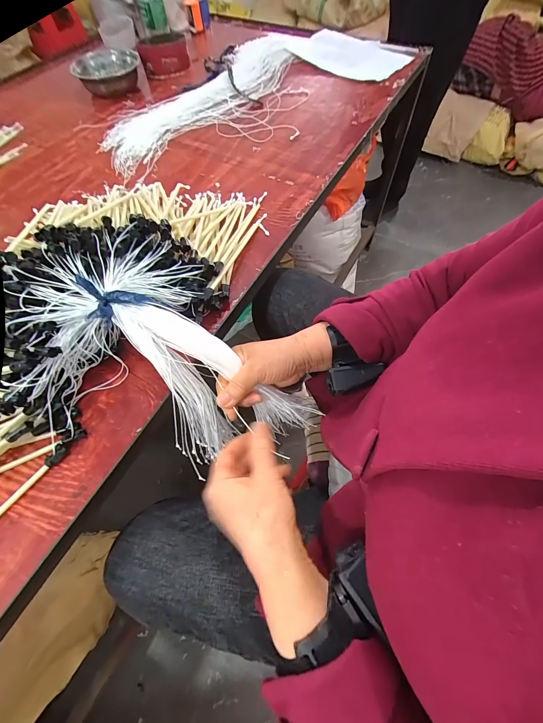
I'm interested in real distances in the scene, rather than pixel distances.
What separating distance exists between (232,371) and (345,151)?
0.520 metres

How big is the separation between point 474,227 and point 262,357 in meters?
1.623

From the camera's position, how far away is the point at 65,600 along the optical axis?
2.058 feet

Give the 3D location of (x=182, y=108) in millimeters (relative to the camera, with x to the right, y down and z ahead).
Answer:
(-195, -555, 636)

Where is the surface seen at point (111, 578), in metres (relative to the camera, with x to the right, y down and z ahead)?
(-0.173, 0.235, 0.315)

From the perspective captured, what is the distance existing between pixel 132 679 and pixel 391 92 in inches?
59.43

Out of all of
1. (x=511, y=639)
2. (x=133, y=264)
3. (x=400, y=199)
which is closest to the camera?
(x=511, y=639)

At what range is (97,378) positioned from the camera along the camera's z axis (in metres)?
0.355

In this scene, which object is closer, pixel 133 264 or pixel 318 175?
pixel 133 264

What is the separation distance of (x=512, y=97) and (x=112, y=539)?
8.359 ft

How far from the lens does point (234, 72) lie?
0.727 meters

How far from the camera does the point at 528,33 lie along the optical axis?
4.470ft

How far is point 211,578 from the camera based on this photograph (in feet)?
0.965

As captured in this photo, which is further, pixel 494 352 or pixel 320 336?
pixel 320 336

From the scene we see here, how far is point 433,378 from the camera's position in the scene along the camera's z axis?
0.180 m

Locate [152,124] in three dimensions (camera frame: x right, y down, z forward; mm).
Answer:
(-257, -514, 628)

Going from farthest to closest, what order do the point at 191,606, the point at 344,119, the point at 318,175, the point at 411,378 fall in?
the point at 344,119 → the point at 318,175 → the point at 191,606 → the point at 411,378

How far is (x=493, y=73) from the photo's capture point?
4.798ft

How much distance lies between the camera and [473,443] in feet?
0.460

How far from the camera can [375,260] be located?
4.334ft

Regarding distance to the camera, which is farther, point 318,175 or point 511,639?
point 318,175

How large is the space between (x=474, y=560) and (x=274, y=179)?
59.9 centimetres

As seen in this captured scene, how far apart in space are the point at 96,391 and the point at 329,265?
994mm
